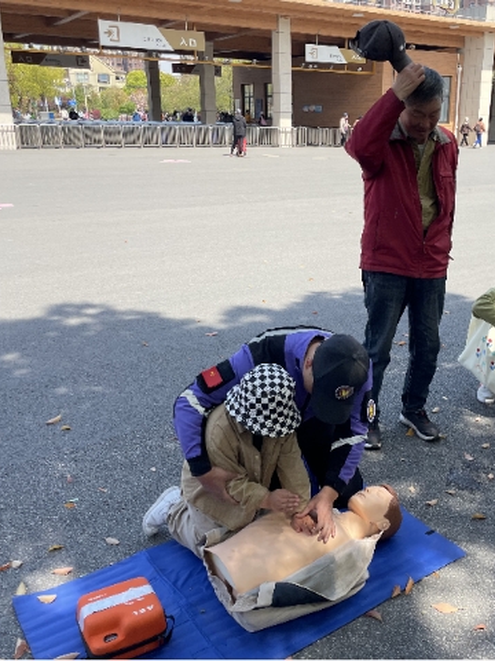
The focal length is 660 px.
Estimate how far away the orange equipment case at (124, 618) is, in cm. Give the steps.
Edge pixels: (84, 645), (172, 618)
Real size: about 33.6 cm
Size in the image = sqrt((172 - 84)^2 + (645 - 618)^2) = 92 px
Depth = focal length * real size / size in the image = 660 * 33.6 / 92 = 241.0 cm
